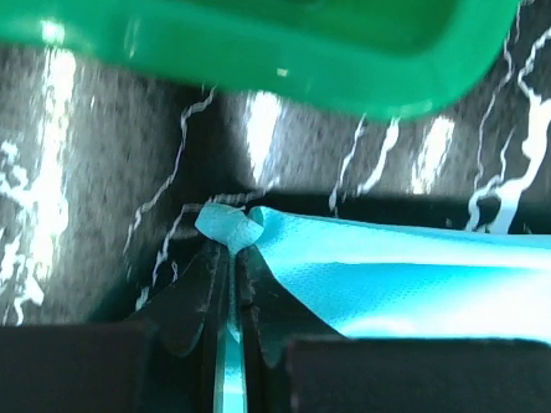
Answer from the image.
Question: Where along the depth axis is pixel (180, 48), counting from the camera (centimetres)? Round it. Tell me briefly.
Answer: 7cm, roughly.

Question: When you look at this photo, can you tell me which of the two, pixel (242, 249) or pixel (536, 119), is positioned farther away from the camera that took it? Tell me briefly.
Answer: Pixel (536, 119) lies farther out.

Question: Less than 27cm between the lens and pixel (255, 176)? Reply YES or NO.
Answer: YES.

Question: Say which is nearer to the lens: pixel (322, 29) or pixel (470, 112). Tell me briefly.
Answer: That's pixel (322, 29).

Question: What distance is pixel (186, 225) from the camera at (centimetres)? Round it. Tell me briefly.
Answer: It's about 16cm away.

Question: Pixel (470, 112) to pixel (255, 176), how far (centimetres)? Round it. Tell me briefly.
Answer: Straight line: 7cm.

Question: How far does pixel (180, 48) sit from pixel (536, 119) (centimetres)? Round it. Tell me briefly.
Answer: Around 14cm, point to point.

